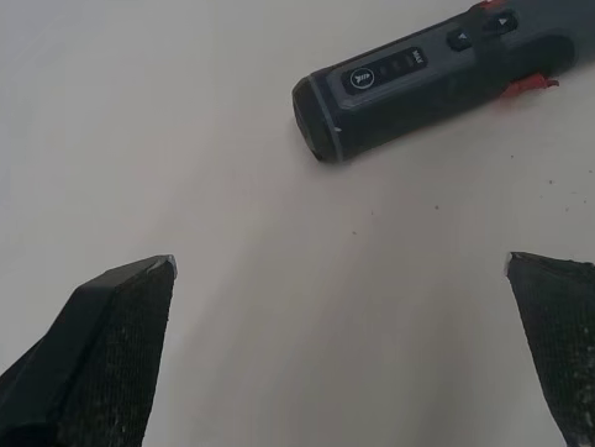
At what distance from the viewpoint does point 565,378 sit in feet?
0.262

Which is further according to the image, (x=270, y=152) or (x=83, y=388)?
(x=270, y=152)

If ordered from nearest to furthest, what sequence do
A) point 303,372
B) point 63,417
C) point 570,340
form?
point 63,417
point 570,340
point 303,372

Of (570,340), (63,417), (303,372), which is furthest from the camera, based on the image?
(303,372)

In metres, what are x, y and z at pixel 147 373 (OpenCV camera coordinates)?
(-0.027, 0.027, 0.086)

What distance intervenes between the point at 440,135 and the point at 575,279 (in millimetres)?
115

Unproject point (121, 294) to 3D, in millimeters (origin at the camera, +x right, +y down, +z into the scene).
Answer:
(-27, 11, 76)

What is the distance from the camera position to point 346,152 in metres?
0.170

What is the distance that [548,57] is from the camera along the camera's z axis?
163 millimetres

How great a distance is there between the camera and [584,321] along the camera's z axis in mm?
74

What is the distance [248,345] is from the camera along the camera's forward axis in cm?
16.0

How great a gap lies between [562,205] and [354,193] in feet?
0.235

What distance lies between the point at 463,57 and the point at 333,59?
58mm

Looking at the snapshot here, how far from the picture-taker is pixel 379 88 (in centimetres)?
16.2

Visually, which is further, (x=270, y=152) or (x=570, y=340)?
(x=270, y=152)

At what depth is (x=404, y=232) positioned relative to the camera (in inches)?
6.74

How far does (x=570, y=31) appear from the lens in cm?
15.8

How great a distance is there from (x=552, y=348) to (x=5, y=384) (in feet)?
0.279

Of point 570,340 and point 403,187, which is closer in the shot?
point 570,340

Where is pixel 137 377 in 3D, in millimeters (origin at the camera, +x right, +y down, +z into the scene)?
(-26, 25, 80)

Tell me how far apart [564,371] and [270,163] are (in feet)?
0.433

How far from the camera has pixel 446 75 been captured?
16.2cm
